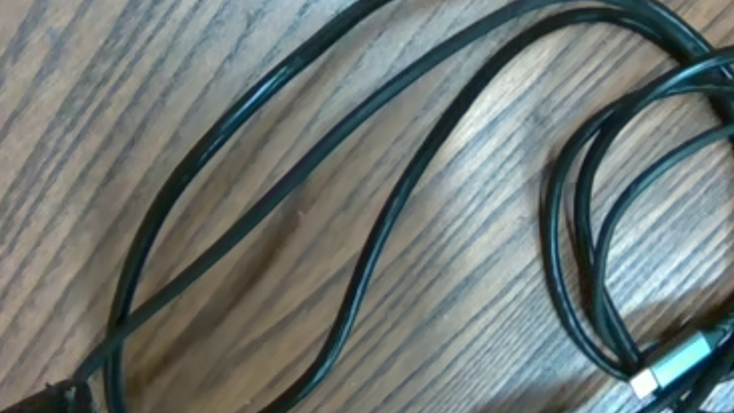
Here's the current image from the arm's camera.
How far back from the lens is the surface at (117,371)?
0.207 meters

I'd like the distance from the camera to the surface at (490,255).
0.205 meters

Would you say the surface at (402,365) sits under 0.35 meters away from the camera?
Yep

